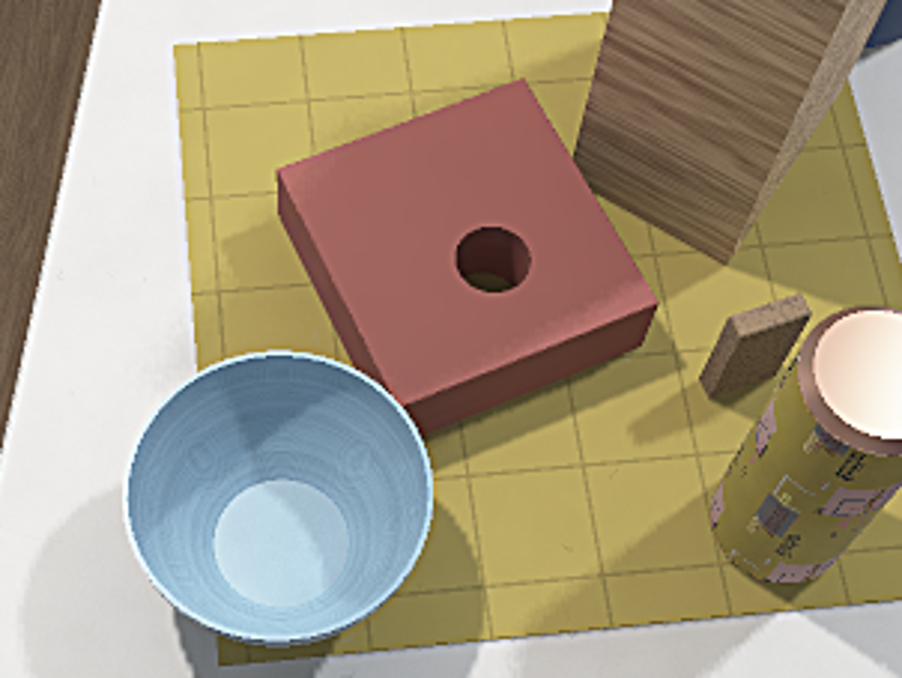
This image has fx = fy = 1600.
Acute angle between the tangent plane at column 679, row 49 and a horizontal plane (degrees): 90°
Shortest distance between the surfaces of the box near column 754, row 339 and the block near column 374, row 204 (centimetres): 2.7 cm
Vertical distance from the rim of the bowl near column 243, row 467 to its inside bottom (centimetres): 5.5 cm
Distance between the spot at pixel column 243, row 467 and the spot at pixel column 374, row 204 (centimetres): 11.9 cm
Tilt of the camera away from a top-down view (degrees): 28°
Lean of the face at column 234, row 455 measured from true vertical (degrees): 37°
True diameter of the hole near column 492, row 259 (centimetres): 3.0 cm
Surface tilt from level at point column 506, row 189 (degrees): 0°
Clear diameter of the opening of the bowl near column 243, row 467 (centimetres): 10.7 cm
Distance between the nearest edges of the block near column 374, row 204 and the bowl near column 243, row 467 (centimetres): 1.0 cm
